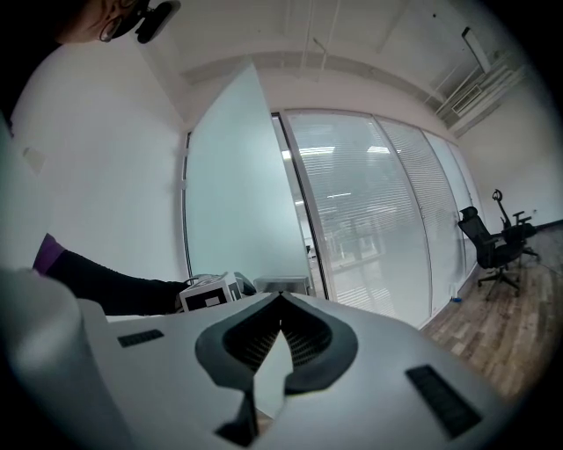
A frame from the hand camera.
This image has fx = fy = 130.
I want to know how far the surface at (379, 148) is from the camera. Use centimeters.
102.3 cm.
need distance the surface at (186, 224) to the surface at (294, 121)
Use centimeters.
125.8 cm.
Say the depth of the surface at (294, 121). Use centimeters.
102.3 cm.
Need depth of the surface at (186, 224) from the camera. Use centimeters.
85.4 cm.
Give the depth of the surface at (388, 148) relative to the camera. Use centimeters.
103.3 cm.
